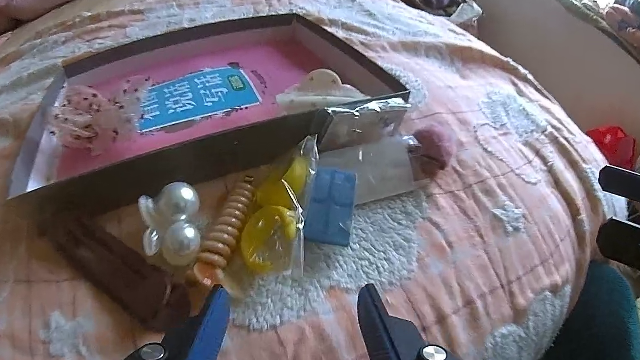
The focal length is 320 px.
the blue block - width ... 0.025 m
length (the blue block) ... 0.043 m
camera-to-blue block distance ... 0.173 m
